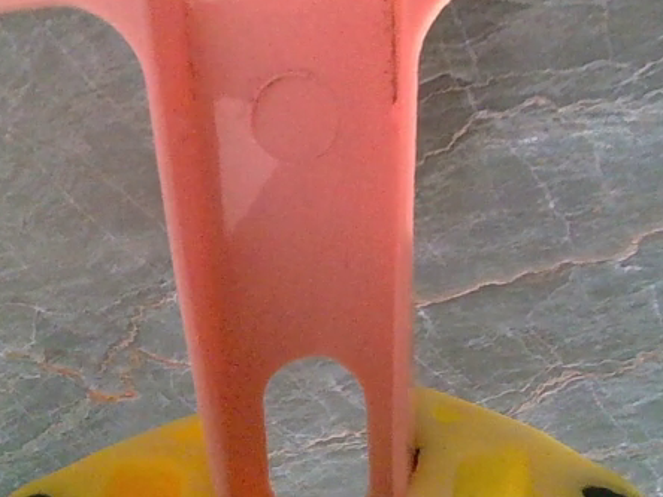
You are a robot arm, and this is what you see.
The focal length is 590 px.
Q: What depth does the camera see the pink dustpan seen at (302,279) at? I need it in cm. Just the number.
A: 7.1
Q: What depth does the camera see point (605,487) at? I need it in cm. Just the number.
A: 6.6
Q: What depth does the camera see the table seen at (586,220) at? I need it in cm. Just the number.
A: 11.5
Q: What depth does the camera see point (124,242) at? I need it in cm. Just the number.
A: 12.6
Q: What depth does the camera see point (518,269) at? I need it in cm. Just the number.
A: 12.3
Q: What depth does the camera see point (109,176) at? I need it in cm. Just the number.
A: 11.7
